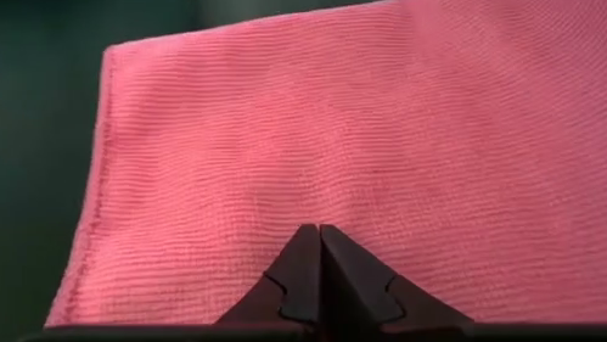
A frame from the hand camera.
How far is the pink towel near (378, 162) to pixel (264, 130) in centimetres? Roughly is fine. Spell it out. Four centimetres
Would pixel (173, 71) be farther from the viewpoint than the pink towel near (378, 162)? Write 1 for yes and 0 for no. 1
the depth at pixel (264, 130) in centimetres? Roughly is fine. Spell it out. Fourteen centimetres
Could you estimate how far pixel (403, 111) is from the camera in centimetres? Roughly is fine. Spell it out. Fourteen centimetres
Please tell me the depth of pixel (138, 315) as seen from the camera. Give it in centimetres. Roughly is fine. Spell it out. Ten centimetres
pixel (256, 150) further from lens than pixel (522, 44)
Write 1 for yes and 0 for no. 0
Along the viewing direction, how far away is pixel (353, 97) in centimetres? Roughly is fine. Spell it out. Fourteen centimetres
